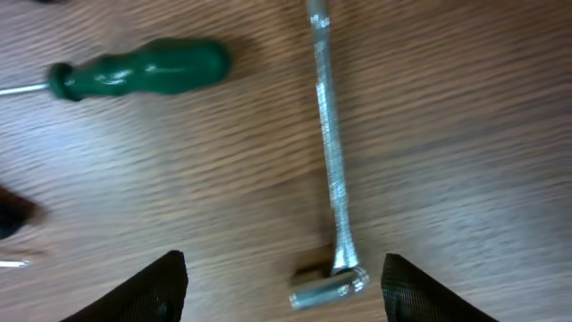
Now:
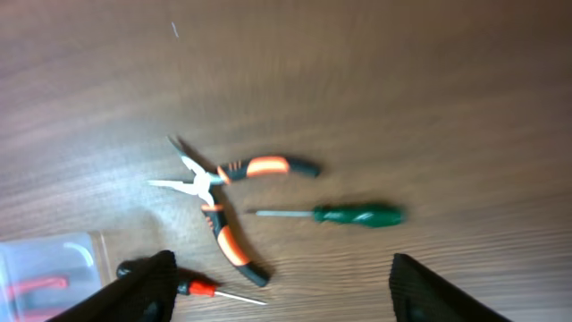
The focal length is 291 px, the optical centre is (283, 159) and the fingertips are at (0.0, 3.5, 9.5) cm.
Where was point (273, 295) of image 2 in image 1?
[44, 246]
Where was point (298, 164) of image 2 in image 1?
out of view
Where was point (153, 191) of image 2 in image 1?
out of view
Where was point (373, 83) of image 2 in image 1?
out of view
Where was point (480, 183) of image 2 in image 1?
out of view
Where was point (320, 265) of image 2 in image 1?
[110, 182]
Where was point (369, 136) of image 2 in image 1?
out of view
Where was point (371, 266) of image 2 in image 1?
[198, 171]
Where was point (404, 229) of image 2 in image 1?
[244, 92]
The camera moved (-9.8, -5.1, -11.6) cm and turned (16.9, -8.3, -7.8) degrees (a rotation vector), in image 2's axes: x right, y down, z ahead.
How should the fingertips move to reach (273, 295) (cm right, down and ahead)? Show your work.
Match in image 1: (44, 246)
Lens distortion: small
With the camera's turn undone = (44, 246) rotated by (-16.9, 8.3, 7.8) degrees = (70, 302)
Shift in x = 70 - 273 = -203 px
Pixels from centre = 70 - 283 = -213 px
Depth = (focal length * move right - pixels from centre * move ahead) / shift = (291 * (-9.8) - (-213) * (-11.6)) / (-203) = (-2851.8 - 2470.8) / (-203) = -5322.6 / (-203) = 26.2 cm
Right of the camera = (x - centre x) * depth / focal length = (273 - 283) * 26.2 / 291 = -0.9 cm
Down from the camera = (y - centre y) * depth / focal length = (295 - 159) * 26.2 / 291 = 12.2 cm
From the fingertips = (right, down, depth) - fingertips = (-0.9, 12.2, 26.2) - (0.0, 3.5, 9.5) = (-0.9, 8.7, 16.7) cm
If I closed now, would that point be between the fingertips? no
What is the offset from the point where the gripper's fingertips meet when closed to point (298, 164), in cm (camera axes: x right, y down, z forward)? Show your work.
Match in image 1: out of view, so can't triangulate
Estimated depth ≈ 25.3 cm
Right of the camera = (x - centre x) * depth / focal length = (298 - 283) * 25.3 / 291 = 1.3 cm
Down from the camera = (y - centre y) * depth / focal length = (164 - 159) * 25.3 / 291 = 0.4 cm
From the fingertips = (right, down, depth) - fingertips = (1.3, 0.4, 25.3) - (0.0, 3.5, 9.5) = (1.3, -3.1, 15.8) cm
If I closed now, would that point be between the fingertips? no
